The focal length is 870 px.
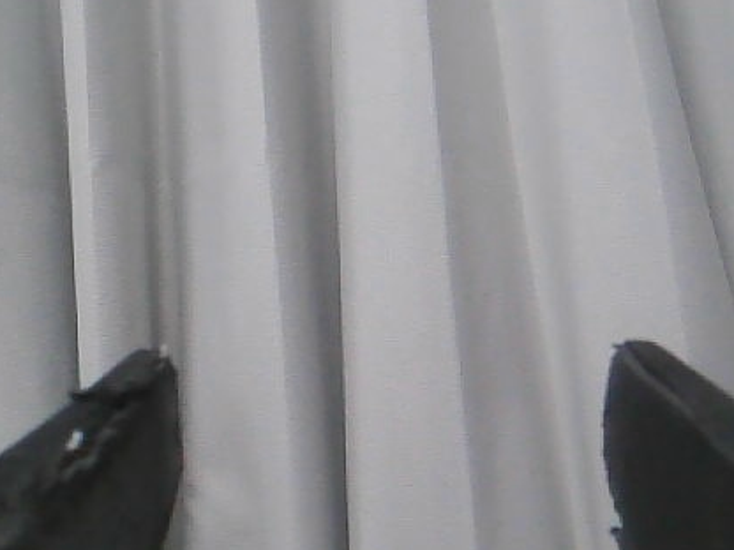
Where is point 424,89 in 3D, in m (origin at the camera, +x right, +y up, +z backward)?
(0.041, 0.134, -0.615)

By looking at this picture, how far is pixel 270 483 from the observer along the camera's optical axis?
23.54 inches

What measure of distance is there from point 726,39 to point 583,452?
345 millimetres

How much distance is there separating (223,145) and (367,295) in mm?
149

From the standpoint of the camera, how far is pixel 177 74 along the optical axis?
0.634m

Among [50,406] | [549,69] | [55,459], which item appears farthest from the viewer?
[549,69]

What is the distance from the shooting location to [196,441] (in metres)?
0.622

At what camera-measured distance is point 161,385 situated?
102 millimetres

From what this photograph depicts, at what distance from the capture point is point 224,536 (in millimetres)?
613

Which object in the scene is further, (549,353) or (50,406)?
(549,353)

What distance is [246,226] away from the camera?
0.608 meters

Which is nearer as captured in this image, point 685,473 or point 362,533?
point 685,473

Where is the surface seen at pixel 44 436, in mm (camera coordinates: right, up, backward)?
(-32, -16, -89)

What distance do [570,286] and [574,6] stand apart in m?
0.215

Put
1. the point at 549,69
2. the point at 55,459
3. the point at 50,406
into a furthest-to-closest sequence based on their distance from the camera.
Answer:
the point at 549,69 > the point at 50,406 > the point at 55,459

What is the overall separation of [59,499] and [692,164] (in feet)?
2.127

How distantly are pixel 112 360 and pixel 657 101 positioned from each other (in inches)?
16.80

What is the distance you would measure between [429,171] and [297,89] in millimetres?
117

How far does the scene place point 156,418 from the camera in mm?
101

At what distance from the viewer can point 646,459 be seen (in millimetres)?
100

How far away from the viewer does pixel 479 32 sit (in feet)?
2.204

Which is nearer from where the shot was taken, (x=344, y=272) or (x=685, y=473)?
(x=685, y=473)

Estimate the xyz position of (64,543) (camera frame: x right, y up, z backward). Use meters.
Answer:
(-0.027, -0.024, -0.081)
